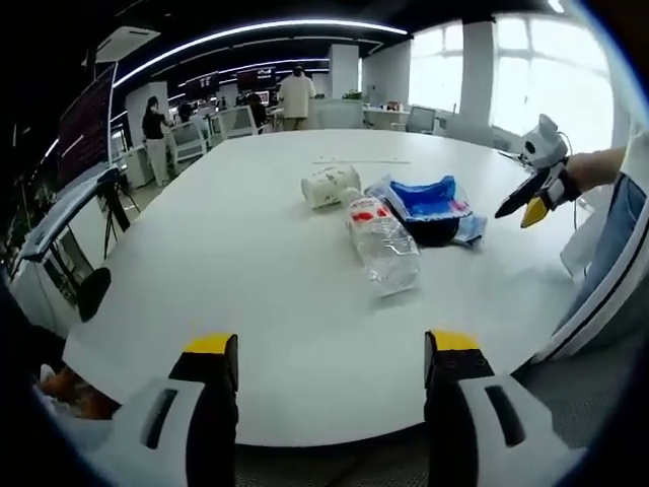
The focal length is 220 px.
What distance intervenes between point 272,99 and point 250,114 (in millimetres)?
1066

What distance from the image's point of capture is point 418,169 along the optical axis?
21.03 inches

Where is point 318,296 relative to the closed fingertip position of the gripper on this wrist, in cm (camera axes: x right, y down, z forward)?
(-1.0, 0.7, 9.3)

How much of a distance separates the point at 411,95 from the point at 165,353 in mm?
5120

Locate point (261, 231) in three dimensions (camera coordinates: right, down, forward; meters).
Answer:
(-0.104, -0.014, 0.307)

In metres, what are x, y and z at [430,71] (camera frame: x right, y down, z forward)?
(1.881, -3.209, 2.763)

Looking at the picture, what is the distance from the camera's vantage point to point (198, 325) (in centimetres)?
18.0

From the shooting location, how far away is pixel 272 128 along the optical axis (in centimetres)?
274.8

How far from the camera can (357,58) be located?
168.78 inches

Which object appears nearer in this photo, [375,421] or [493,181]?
[375,421]

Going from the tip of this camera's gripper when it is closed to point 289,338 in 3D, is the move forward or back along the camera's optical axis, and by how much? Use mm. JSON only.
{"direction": "forward", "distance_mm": 54}

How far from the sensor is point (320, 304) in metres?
0.209

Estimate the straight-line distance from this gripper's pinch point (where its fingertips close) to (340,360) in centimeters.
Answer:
6.4

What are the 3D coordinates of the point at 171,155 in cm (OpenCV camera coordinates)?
(-254.5, -136.5, 251.8)

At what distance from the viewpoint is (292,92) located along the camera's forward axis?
223.6 cm

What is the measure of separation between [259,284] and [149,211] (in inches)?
16.36

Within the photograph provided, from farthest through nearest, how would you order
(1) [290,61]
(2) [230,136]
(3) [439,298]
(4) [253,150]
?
1. (1) [290,61]
2. (2) [230,136]
3. (4) [253,150]
4. (3) [439,298]

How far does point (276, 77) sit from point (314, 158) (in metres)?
3.339

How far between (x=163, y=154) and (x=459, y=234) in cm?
383.7

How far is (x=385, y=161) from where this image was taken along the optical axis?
1.881ft

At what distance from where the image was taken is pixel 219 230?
311mm

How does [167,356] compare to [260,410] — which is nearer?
[260,410]

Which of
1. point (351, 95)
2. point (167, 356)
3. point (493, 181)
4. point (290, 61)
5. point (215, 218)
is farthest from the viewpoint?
point (290, 61)

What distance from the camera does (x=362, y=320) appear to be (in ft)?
0.638

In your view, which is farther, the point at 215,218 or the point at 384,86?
the point at 384,86

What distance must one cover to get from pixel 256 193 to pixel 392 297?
0.333 m

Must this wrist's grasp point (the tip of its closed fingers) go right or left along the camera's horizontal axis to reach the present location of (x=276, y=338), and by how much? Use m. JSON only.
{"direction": "left", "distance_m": 0.048}
